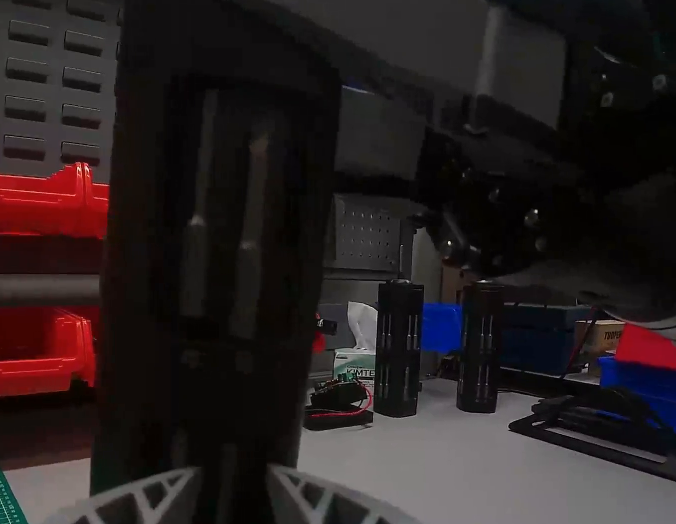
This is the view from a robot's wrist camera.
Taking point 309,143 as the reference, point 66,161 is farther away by 46.6 centimetres.
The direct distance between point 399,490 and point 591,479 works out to 21.8 centimetres.
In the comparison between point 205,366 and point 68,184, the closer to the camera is point 205,366.
